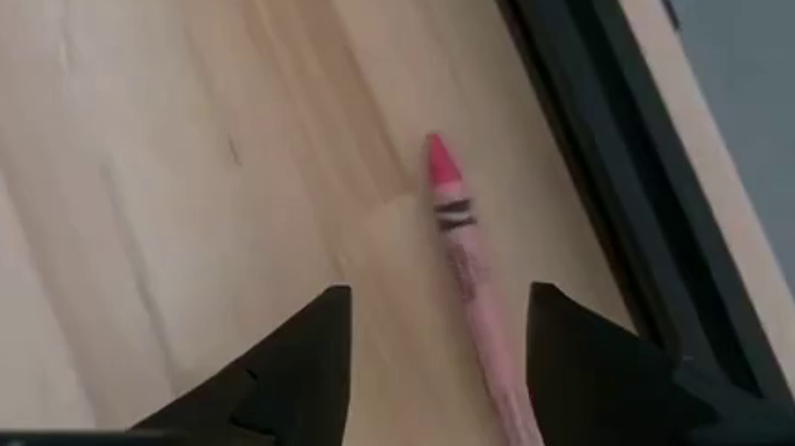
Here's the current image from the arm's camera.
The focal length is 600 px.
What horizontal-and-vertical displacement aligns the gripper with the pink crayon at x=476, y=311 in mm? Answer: Right: 13 mm and down: 22 mm.
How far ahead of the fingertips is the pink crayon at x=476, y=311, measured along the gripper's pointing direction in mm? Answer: 35 mm.
